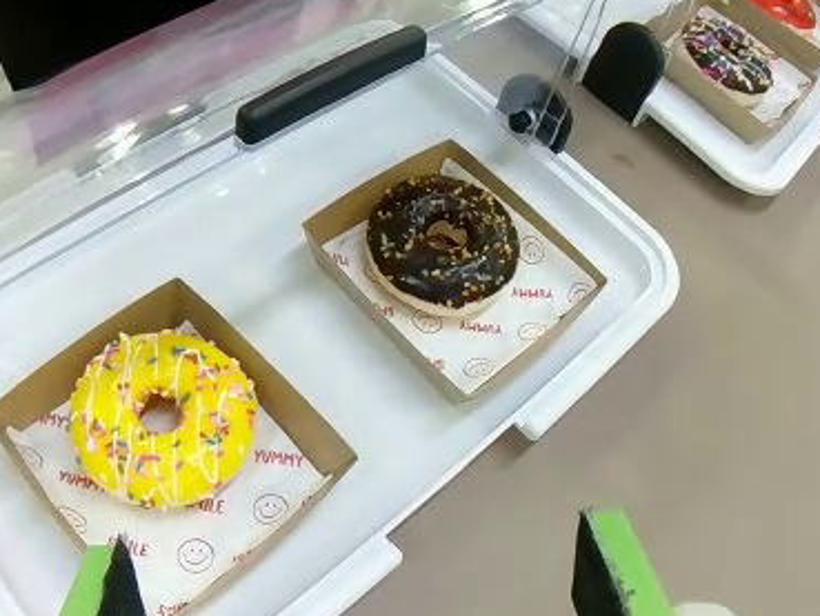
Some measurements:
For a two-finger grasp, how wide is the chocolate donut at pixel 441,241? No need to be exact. I'd say 9 cm.
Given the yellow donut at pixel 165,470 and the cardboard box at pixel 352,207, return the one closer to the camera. The yellow donut is the nearer one.
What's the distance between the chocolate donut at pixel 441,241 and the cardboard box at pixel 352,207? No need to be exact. They're about 6 cm apart.
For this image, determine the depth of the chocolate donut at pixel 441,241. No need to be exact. It's roughly 48 cm from the lens.
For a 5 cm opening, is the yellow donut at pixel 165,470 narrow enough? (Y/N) N
